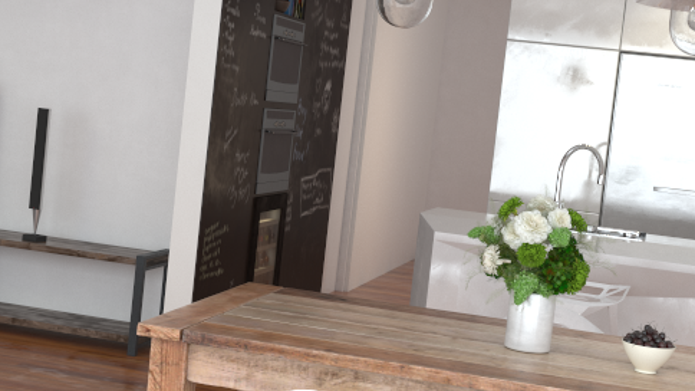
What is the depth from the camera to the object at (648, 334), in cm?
348.1
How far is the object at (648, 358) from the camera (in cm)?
348.5
